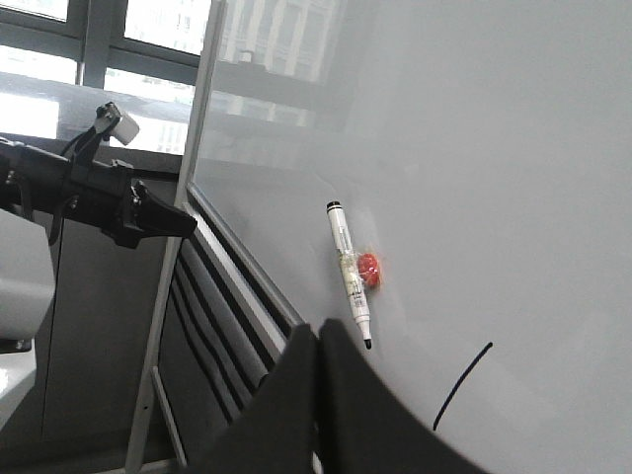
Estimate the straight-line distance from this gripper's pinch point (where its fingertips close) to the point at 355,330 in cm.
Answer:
33.6

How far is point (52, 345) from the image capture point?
1.00m

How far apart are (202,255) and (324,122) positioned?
0.39 meters

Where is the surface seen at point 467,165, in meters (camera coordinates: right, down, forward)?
(0.102, -0.043, 0.336)

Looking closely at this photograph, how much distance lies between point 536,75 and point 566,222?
0.298ft

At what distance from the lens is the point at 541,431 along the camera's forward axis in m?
0.29

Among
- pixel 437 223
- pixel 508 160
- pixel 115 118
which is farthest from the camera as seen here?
pixel 115 118

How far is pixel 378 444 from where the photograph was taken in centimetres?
6.6

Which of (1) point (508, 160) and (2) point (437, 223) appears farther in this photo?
(2) point (437, 223)

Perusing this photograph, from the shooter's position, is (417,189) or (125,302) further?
(125,302)

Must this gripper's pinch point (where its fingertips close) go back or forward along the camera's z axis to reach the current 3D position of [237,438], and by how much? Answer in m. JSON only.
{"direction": "back", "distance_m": 0.049}

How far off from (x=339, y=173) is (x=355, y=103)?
0.07 metres

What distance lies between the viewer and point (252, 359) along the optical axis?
0.61 m

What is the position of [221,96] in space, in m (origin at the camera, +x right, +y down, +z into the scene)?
(-0.157, -0.209, 0.776)

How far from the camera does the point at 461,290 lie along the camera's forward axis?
346mm

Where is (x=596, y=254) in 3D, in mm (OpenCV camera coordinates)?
(147, 15, 259)

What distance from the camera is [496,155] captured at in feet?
1.04

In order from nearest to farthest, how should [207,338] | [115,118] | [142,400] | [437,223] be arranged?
1. [437,223]
2. [115,118]
3. [207,338]
4. [142,400]

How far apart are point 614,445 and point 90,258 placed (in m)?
0.93

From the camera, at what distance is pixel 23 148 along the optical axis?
428 mm

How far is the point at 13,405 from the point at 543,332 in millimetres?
493

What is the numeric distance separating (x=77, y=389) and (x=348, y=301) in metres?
0.89

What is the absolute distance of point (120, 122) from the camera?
455 mm

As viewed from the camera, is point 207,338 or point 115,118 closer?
point 115,118

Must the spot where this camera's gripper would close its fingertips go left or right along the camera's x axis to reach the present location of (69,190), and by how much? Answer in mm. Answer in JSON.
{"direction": "left", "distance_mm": 232}

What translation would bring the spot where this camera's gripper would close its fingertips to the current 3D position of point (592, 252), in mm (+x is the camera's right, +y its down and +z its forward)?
(145, -18, 144)

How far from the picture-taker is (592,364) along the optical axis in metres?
0.26
